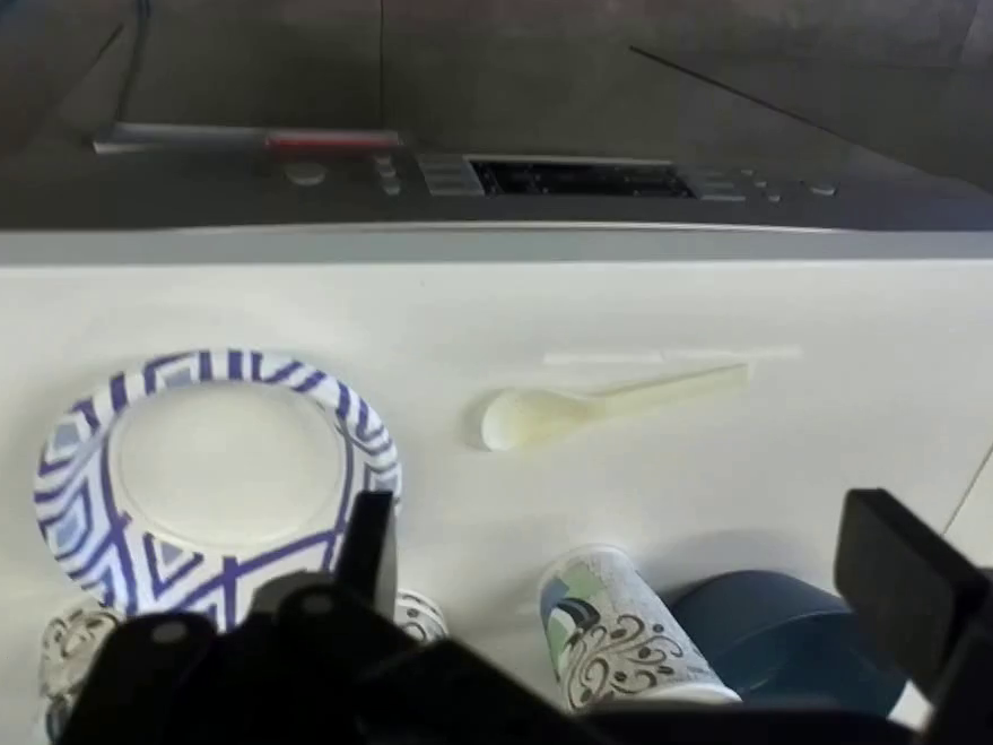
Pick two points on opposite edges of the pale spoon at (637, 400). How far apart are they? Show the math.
Physical span ~ 13.8 cm
Opposite edges: (479, 423), (733, 387)
Span in pixels = sqrt((733 - 479)**2 + (423 - 387)**2) = 257 px
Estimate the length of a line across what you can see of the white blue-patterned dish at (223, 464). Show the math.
Physical span ~ 14.6 cm
Opposite edges: (61, 568), (353, 392)
Span in pixels = sqrt((353 - 61)**2 + (568 - 392)**2) = 341 px
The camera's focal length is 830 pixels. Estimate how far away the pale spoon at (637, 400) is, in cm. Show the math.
Distance = focal length * physical span / span in pixels = 830 * 13.8 / 257 = 44.6 cm
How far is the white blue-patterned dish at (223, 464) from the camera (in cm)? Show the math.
Distance = focal length * physical span / span in pixels = 830 * 14.6 / 341 = 35.5 cm
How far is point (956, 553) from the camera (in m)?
0.130
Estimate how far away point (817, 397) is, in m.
0.455
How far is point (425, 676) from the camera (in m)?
0.092
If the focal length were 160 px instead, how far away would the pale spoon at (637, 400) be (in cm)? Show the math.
Distance = focal length * physical span / span in pixels = 160 * 13.8 / 257 = 8.6 cm
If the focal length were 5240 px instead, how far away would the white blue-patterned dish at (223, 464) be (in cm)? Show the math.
Distance = focal length * physical span / span in pixels = 5240 * 14.6 / 341 = 224.4 cm
